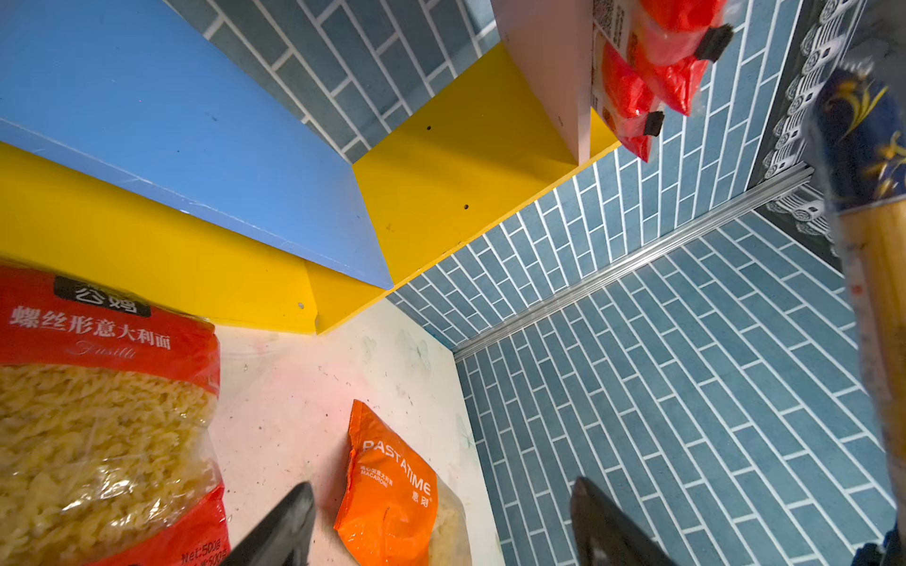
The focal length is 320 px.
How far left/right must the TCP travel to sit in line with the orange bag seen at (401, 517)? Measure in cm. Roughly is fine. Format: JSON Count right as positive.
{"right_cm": -5}
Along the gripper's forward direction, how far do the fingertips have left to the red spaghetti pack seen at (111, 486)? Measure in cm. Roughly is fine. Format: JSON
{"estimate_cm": 6}
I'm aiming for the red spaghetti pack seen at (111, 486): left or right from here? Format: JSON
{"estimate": "left"}
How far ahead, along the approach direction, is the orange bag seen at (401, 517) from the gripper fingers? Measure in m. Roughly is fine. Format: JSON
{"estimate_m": 0.18}
